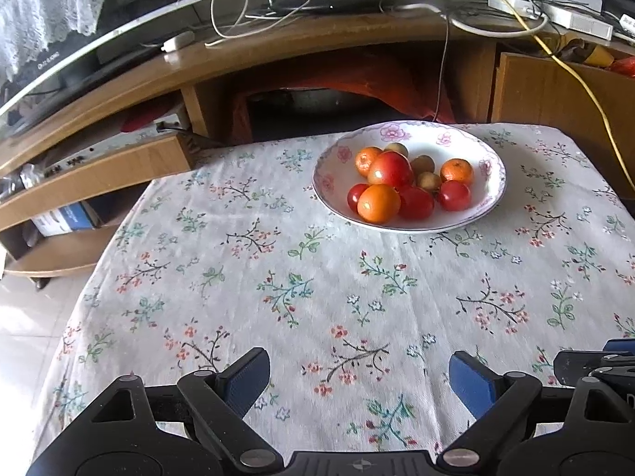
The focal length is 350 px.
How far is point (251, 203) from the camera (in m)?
0.34
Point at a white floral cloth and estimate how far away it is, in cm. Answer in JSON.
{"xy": [317, 288], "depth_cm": 27.0}
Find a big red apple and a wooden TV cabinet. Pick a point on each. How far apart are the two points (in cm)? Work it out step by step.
Big red apple: at (390, 170), depth ≈ 28.8 cm
Wooden TV cabinet: at (270, 57), depth ≈ 34.0 cm
Gap across the image ≈ 21.4 cm
Depth gap = 34.0 - 28.8 = 5.2 cm
Total distance = sqrt(gap across the image^2 + depth gap^2) = sqrt(21.4^2 + 5.2^2) = 22.0 cm
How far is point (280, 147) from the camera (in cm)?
41.2
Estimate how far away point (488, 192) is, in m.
0.30
